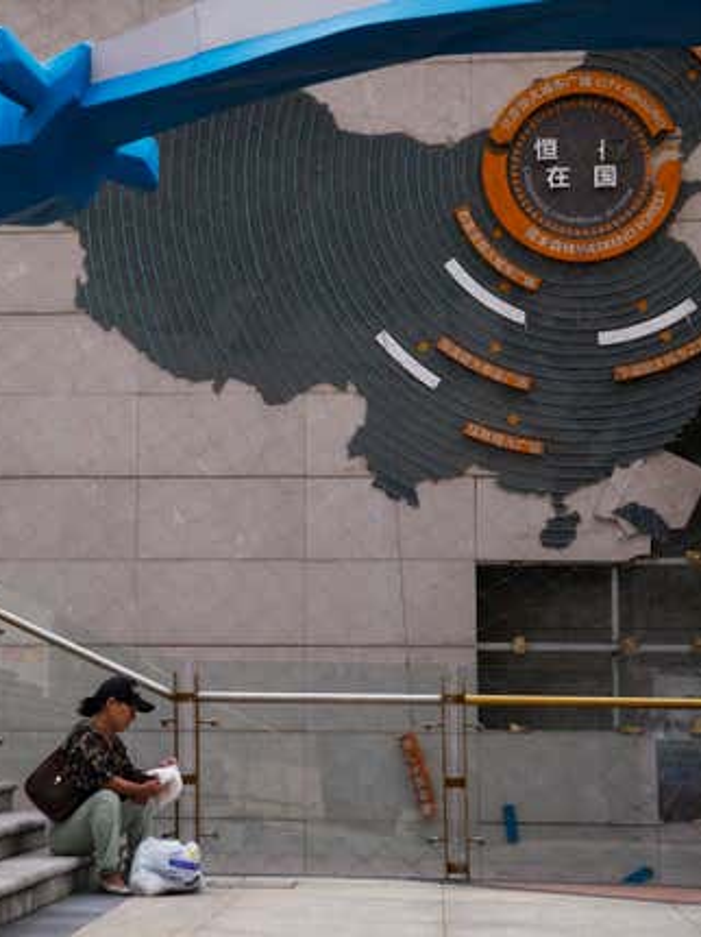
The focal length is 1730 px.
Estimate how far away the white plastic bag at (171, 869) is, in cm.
794.1
